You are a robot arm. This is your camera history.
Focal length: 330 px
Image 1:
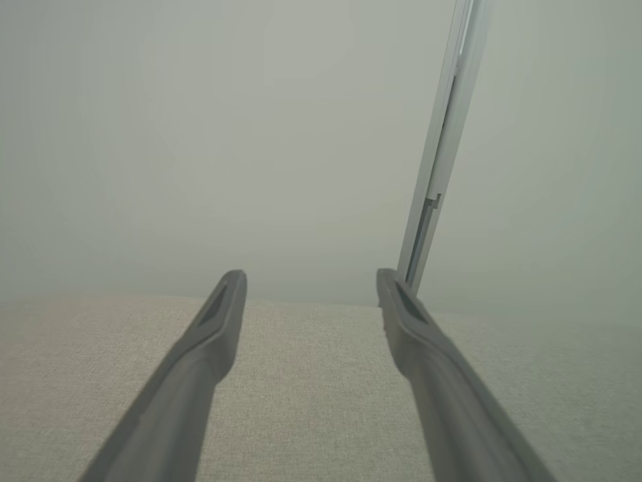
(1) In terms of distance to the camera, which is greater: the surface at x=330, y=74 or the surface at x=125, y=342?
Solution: the surface at x=330, y=74
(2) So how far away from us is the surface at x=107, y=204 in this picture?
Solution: 63.9 cm
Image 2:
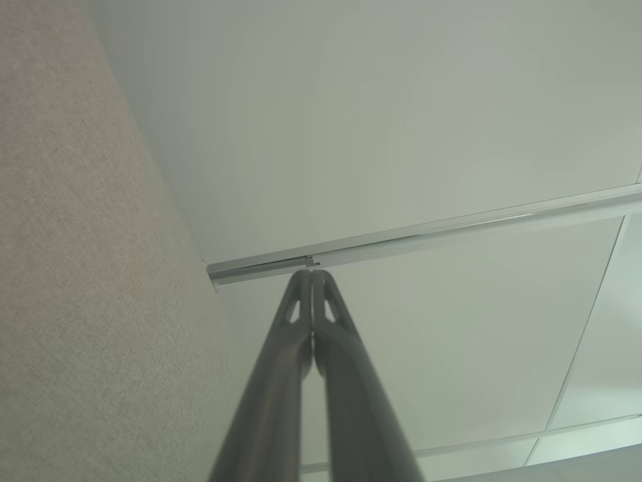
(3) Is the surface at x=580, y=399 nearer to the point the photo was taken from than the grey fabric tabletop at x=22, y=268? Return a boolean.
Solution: false
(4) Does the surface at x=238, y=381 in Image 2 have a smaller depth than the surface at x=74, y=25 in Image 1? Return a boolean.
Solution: true
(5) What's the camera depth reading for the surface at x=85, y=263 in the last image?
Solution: 20.8 cm
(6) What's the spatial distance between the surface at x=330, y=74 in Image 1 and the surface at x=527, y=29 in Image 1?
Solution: 38.9 cm
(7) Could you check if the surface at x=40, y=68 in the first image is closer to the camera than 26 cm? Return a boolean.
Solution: false
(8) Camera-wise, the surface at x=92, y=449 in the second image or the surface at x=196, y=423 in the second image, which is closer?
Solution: the surface at x=92, y=449 in the second image
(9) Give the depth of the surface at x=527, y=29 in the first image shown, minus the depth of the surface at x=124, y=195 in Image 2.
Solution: 36.1 cm
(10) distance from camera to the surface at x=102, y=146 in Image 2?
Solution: 26.0 cm
